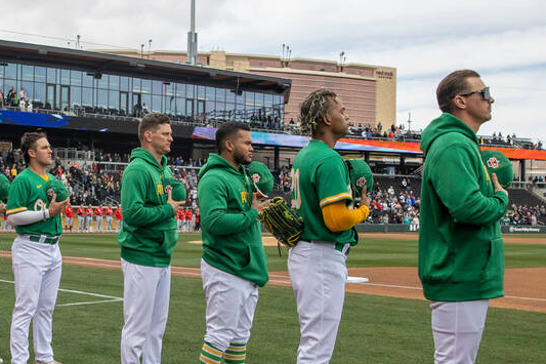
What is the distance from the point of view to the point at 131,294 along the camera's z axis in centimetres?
573

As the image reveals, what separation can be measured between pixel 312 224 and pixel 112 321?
5.46 m

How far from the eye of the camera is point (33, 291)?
6.28 meters

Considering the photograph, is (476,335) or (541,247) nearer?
(476,335)

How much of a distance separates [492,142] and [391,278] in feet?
185

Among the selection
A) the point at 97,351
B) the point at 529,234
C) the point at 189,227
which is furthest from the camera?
the point at 529,234

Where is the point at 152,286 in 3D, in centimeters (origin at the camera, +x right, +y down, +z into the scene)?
(-93, 81, 576)

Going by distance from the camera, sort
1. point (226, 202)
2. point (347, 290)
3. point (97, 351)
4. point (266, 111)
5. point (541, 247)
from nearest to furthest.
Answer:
point (226, 202), point (97, 351), point (347, 290), point (541, 247), point (266, 111)

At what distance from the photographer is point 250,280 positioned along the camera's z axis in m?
5.43

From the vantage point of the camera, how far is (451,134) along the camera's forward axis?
4.22m

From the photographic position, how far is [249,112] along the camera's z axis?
63.9m

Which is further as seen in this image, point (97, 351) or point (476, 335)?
point (97, 351)

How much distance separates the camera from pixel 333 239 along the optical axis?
4744mm

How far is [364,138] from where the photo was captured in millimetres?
59896

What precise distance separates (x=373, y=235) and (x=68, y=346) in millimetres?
34451

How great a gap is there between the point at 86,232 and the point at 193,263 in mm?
18100

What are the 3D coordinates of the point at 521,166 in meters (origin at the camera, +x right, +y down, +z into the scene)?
(21.35, -1.29, 71.43)

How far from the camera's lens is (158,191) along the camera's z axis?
226 inches

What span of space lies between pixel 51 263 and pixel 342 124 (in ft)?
9.86

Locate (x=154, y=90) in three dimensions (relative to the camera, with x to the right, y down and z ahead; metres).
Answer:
(-9.24, -7.10, 58.31)

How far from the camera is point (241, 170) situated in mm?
5610

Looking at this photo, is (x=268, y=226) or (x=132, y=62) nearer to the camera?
(x=268, y=226)

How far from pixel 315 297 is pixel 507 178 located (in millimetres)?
1300
